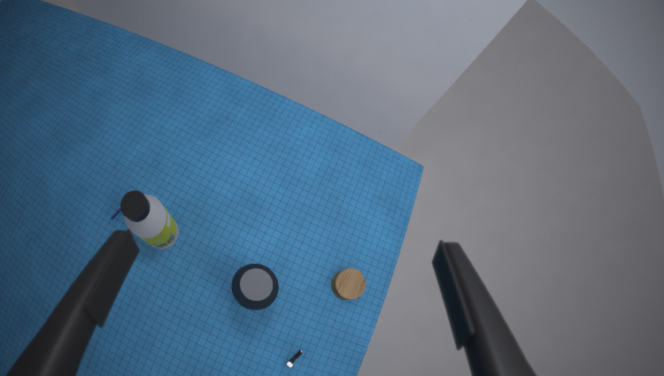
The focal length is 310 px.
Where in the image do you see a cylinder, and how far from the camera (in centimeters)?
(348, 284), 40.4 centimeters

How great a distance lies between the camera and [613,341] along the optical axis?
149.7cm

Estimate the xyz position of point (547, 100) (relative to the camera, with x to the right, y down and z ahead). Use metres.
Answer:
(1.829, -0.734, 2.154)

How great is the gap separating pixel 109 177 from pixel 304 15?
0.483 m

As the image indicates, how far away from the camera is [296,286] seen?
1.344 feet

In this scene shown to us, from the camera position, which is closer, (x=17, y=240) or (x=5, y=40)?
(x=17, y=240)

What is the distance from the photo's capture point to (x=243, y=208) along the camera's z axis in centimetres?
42.8

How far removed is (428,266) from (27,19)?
165.3cm

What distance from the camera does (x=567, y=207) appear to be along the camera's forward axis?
175.6cm

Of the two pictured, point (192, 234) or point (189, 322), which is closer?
point (189, 322)

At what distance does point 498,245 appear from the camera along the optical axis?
4.821 feet

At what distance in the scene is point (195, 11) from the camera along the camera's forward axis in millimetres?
657

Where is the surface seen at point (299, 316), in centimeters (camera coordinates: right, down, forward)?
(-4.3, 17.2, 39.6)

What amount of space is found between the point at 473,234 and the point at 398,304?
21.46 inches

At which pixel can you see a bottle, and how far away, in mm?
(255, 287), 269 mm

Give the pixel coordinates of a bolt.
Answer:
[293,359]

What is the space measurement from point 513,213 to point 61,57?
198.6 cm

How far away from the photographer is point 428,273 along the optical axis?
1.311 metres

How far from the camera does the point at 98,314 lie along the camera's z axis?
0.060 meters

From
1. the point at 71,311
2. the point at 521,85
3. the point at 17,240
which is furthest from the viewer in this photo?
the point at 521,85
